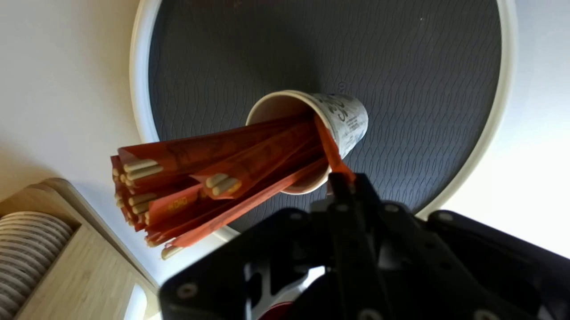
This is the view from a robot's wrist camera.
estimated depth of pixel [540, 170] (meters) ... 0.510
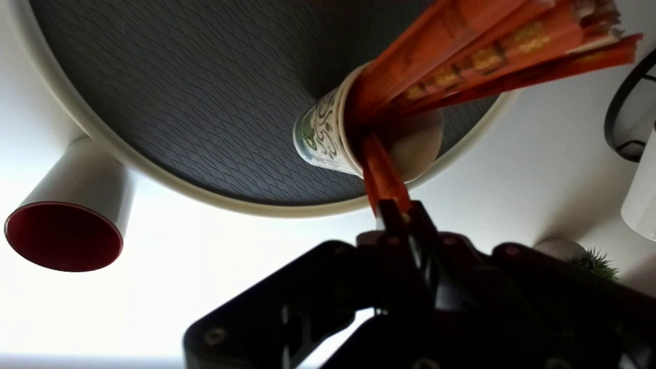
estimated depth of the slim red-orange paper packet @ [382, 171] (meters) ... 0.188
